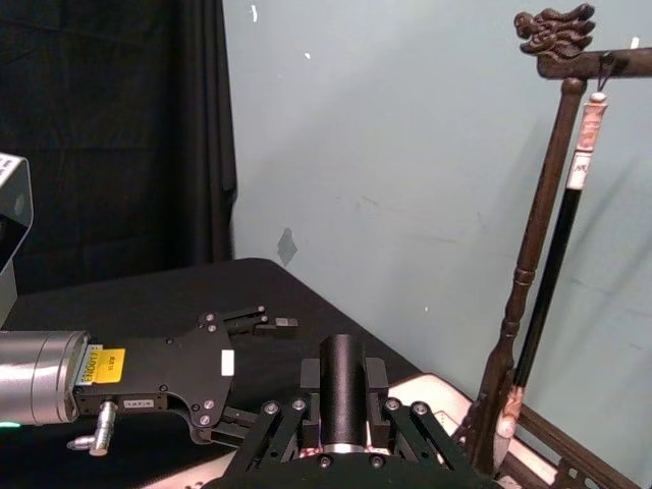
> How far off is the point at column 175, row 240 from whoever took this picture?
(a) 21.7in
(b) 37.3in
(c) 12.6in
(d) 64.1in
b
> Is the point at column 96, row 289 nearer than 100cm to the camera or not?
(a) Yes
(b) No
a
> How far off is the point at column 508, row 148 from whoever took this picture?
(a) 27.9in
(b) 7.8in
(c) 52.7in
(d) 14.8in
d
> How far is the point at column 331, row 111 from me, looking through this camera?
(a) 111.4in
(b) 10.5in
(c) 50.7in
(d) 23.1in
d
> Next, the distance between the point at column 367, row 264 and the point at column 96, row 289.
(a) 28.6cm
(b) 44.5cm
b
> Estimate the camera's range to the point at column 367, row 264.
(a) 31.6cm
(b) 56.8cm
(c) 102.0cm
b
